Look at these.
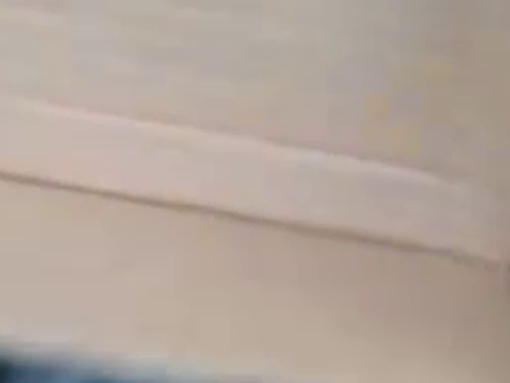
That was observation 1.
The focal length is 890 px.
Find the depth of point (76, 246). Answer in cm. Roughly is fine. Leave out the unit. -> 10
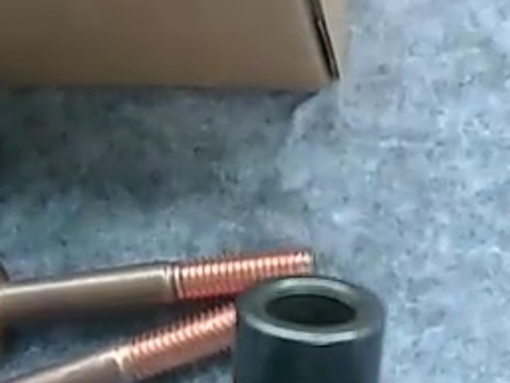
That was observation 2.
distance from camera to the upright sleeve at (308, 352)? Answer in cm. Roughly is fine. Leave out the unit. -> 10
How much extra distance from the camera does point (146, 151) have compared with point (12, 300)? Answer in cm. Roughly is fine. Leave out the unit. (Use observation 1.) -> 4
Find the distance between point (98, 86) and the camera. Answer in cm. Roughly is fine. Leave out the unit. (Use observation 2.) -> 21
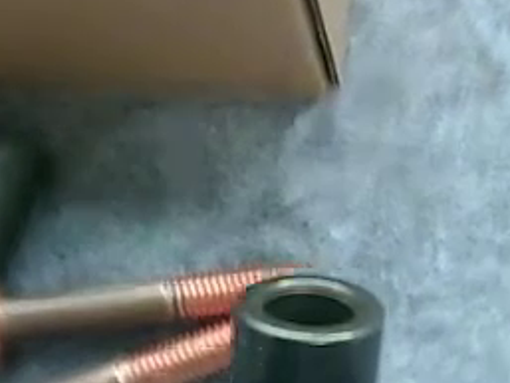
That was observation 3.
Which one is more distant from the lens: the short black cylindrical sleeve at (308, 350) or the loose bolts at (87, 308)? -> loose bolts
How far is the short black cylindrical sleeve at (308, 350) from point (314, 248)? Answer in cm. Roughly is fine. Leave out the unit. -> 9
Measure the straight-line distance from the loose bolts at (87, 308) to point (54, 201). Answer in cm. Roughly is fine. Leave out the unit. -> 3
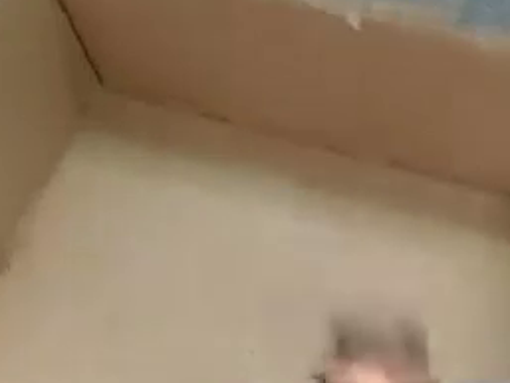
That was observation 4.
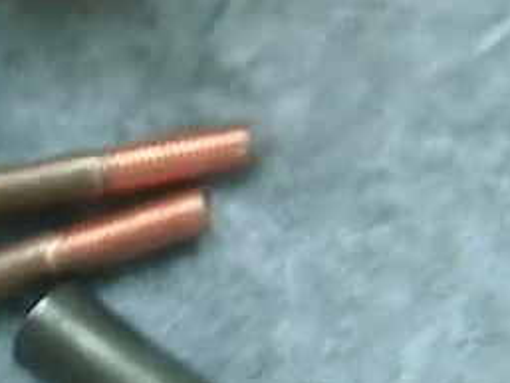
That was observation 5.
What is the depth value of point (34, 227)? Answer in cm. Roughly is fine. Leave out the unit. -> 18
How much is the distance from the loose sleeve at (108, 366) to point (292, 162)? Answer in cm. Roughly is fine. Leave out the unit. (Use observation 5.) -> 5
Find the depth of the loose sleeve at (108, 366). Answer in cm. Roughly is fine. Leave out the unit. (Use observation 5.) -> 16
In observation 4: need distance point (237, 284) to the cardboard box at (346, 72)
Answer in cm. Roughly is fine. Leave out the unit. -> 5
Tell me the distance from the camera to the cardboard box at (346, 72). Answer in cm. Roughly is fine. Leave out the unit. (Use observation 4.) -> 20
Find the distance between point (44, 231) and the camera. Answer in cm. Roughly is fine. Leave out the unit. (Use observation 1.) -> 11
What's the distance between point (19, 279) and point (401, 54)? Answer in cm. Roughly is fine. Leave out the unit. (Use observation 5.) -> 8
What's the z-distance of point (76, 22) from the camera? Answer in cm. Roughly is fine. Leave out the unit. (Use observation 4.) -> 22
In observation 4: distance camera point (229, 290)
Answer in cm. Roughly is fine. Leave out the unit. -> 21
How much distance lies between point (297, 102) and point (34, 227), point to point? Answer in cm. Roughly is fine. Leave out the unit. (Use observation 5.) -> 6
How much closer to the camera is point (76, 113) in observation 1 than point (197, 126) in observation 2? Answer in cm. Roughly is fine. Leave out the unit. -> 8
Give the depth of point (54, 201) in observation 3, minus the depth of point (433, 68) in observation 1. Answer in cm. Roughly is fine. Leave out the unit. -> 9
